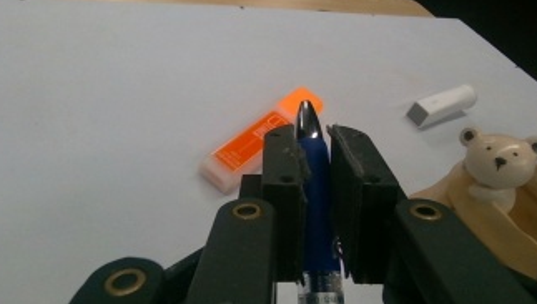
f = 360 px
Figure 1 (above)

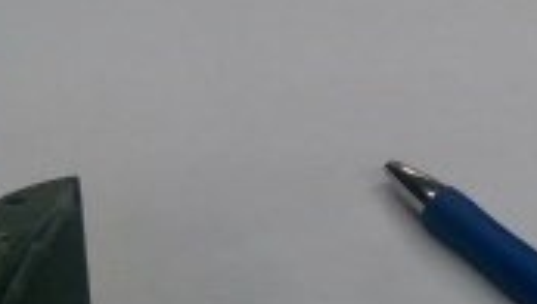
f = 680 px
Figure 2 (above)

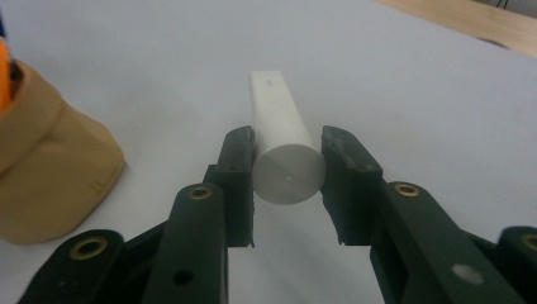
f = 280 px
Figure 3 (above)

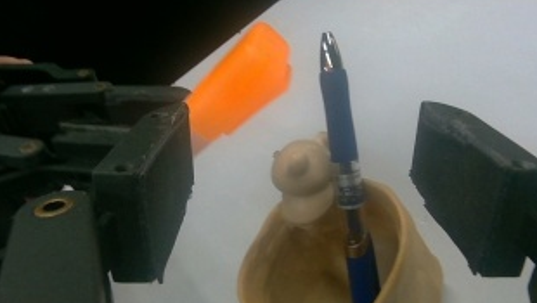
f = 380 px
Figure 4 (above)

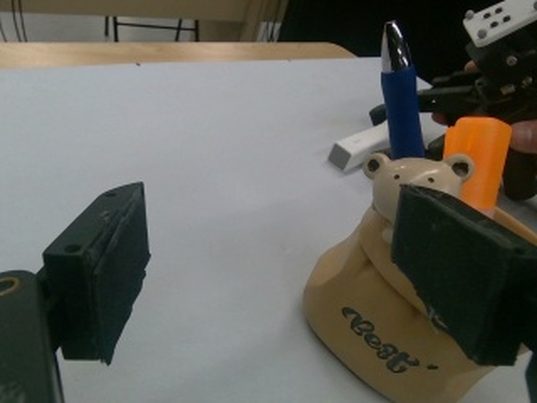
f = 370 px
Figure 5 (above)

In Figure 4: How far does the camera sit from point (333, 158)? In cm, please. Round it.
Depth: 16 cm.

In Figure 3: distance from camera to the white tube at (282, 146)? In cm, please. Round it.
The depth is 9 cm.

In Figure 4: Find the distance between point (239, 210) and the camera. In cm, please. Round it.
That's 30 cm.

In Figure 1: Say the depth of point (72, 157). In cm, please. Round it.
Looks like 21 cm.

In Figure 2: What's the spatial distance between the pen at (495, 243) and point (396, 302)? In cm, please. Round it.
About 3 cm apart.

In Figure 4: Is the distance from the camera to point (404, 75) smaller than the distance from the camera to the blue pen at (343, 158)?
no

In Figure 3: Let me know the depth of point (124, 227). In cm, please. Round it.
16 cm.

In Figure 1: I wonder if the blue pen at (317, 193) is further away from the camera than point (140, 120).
no

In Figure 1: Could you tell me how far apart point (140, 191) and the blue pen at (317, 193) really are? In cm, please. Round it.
I'd say 14 cm.

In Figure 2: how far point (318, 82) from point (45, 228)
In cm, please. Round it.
Around 14 cm, point to point.

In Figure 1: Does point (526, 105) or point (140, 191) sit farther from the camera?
Point (526, 105), by depth.

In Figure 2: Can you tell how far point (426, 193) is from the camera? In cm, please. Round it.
That's 17 cm.

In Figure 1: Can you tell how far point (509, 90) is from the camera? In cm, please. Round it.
46 cm or so.

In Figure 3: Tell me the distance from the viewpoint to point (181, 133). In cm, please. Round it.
20 cm.

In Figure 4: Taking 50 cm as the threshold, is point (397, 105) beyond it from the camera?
no

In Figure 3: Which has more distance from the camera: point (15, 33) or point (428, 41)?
Point (15, 33) is further away.

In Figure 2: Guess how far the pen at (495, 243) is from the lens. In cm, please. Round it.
Its depth is about 16 cm.

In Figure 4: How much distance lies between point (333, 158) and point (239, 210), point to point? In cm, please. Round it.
15 cm

